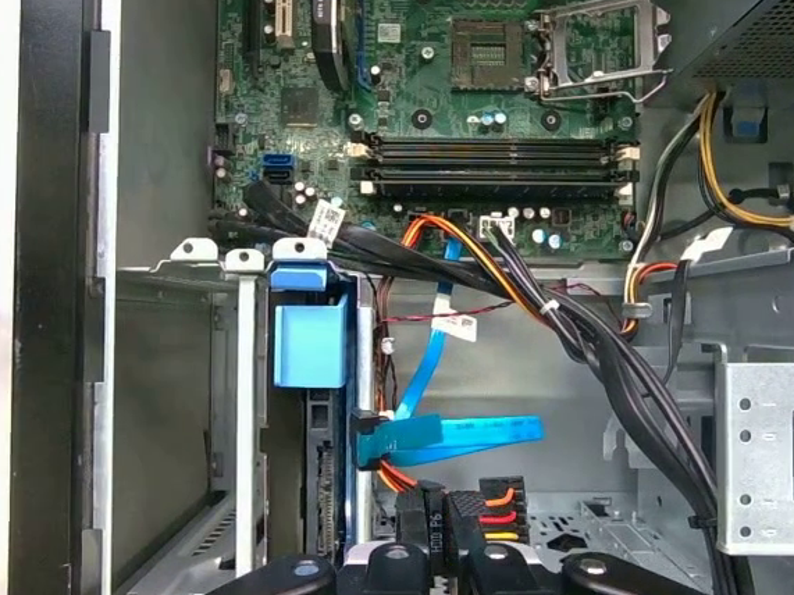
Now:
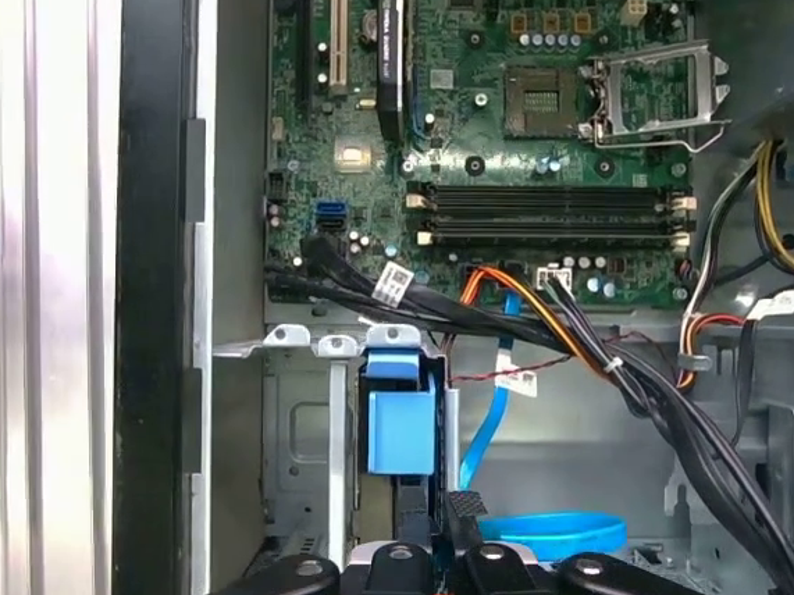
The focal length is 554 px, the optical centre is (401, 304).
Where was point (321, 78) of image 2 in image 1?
[267, 30]
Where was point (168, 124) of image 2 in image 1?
[70, 32]
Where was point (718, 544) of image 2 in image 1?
[660, 492]
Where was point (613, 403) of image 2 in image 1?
[558, 355]
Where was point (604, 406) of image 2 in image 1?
[550, 360]
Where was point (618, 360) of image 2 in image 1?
[553, 303]
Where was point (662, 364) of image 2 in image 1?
[609, 316]
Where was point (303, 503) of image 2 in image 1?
hidden
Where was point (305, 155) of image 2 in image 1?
[252, 108]
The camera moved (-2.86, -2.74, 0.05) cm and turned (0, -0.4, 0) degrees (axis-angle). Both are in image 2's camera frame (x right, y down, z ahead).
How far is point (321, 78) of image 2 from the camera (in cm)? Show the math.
In image 1: (267, 30)
Lens distortion: small
Without the rotation = (267, 30) rotated by (0, 0.4, 0) degrees = (271, 30)
Parallax in x = 271 - 321 = -50 px
Pixels from centre = 271 - 401 = -130 px
Depth = (focal length * move right - pixels from centre * move ahead) / parallax = (554 * (-2.86) - (-130) * 0.05) / (-50) = (-1584.44 - (-6.5)) / (-50) = -1577.94 / (-50) = 31.6 cm
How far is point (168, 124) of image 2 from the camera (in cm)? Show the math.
In image 1: (70, 32)
Lens distortion: small
Without the rotation = (70, 32) rotated by (0, 0.4, 0) degrees = (75, 33)
Parallax in x = 75 - 168 = -93 px
Pixels from centre = 75 - 401 = -326 px
Depth = (focal length * move right - pixels from centre * move ahead) / parallax = (554 * (-2.86) - (-326) * 0.05) / (-93) = (-1584.44 - (-16.3)) / (-93) = -1568.14 / (-93) = 16.9 cm
